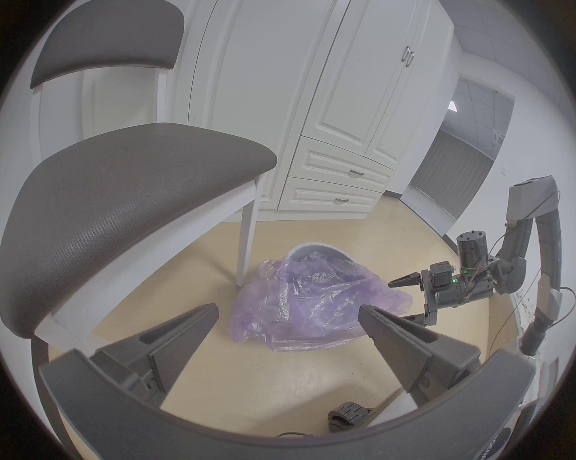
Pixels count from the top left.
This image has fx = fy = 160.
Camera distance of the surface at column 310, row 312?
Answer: Around 23.5 cm.
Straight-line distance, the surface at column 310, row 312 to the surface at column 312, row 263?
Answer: approx 10.3 cm
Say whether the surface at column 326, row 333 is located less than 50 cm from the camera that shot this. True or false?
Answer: true
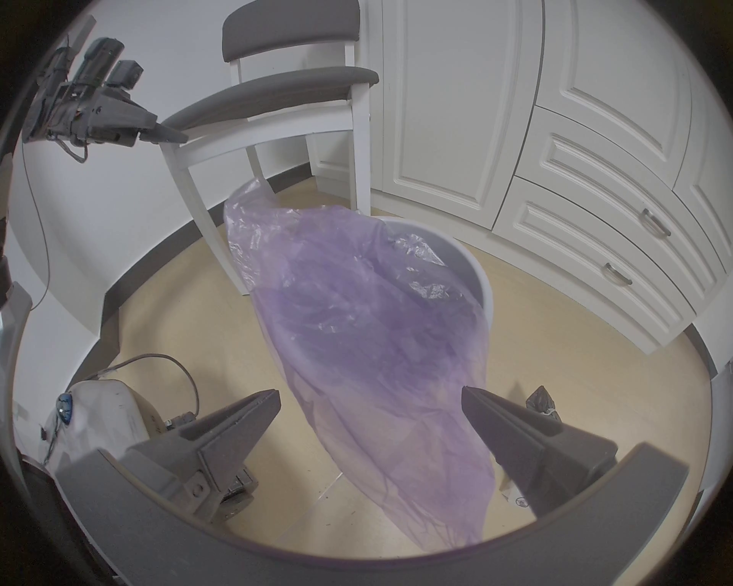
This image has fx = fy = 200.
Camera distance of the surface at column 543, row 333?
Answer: Around 39.1 cm.
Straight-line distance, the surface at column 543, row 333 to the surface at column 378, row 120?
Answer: approx 76.1 cm
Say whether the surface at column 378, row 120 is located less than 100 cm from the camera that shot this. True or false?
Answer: true
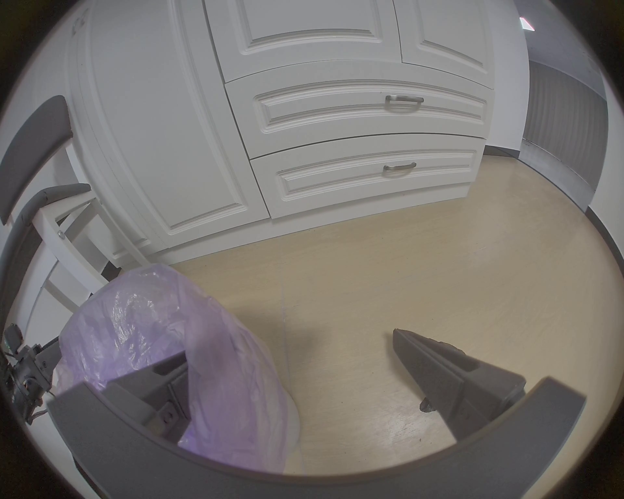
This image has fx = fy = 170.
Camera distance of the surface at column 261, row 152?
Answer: Around 34.7 cm.
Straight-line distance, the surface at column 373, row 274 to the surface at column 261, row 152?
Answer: approx 39.5 cm
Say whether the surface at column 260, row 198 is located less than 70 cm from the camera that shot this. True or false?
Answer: true
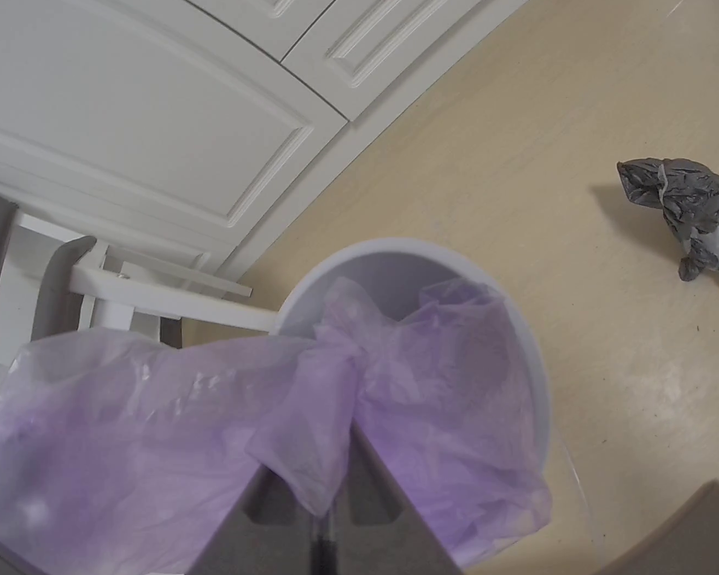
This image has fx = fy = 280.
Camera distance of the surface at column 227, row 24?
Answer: Around 27.4 cm.
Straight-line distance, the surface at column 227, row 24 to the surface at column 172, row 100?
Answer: approx 14.8 cm
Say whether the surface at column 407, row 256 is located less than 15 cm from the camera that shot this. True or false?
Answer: false
